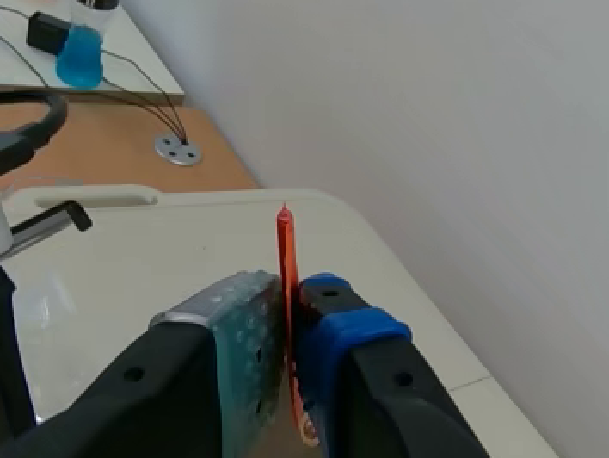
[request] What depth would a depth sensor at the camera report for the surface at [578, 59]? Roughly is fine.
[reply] 26 inches
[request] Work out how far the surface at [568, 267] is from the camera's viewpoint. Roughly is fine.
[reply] 27 inches
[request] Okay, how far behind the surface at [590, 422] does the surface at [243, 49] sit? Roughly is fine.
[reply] 16 inches
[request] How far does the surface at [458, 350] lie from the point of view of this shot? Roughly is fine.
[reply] 24 inches
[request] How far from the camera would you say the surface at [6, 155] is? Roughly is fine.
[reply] 8 inches
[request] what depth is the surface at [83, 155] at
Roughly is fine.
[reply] 39 inches
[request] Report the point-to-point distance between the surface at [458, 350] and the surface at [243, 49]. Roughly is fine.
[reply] 26 inches
